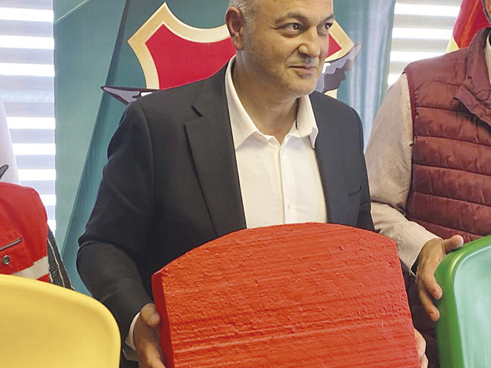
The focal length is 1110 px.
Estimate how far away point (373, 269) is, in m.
1.315
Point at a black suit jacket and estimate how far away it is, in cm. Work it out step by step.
Pixel: (195, 188)
Opposite edges: (80, 239), (358, 117)
Apparent span = √((358 − 80)² + (239 − 117)²) = 304 px
True span ≈ 41.5 cm
Depth = focal length × true span / apparent span = 1110 × 41.5 / 304 = 151.5 cm
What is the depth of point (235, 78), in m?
1.592
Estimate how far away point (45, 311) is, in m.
1.311
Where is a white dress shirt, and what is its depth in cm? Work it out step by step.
Pixel: (272, 171)
Opposite edges: (136, 358), (304, 95)
Apparent span = √((304 − 136)² + (358 − 95)²) = 312 px
True span ≈ 43.8 cm
Depth = focal length × true span / apparent span = 1110 × 43.8 / 312 = 155.8 cm
